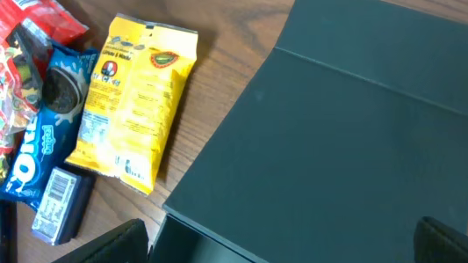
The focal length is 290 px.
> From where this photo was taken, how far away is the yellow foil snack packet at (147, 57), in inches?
approximately 11.4 in
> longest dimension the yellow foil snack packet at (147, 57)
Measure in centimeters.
approximately 16.9 cm
